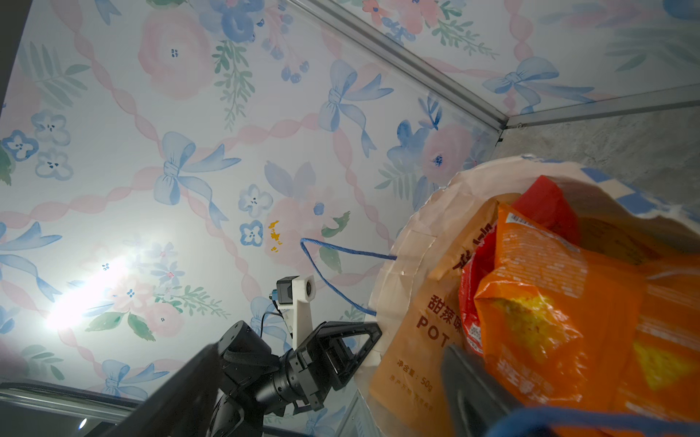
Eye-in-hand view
Need to know: does aligning with the tan kraft pouch @ (424,340) require a leftward move of the jaws?
no

How far across, left or right, is the orange packet @ (549,302) from the jaws? Reply in plain English.
Close to 13.1 centimeters right.

Camera distance of the tan kraft pouch @ (424,340)? Reply in plain English.
It's about 24.4 centimeters away.

